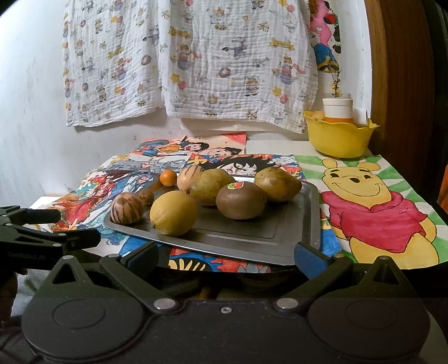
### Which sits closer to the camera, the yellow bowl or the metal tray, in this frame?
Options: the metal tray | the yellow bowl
the metal tray

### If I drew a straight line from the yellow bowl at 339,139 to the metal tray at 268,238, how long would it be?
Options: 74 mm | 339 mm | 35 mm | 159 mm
339 mm

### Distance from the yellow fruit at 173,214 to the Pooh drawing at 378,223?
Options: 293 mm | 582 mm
293 mm

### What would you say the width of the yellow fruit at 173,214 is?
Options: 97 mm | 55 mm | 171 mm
55 mm

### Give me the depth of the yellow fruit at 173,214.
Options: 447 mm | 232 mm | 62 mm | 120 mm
232 mm

